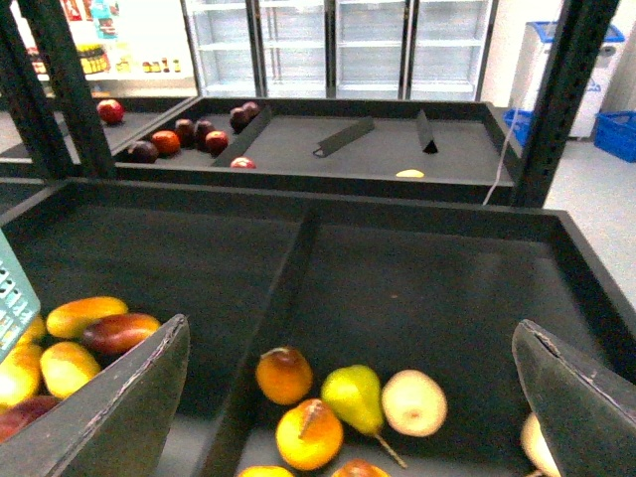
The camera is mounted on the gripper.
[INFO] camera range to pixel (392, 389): 515 mm
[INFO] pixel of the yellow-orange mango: (84, 314)
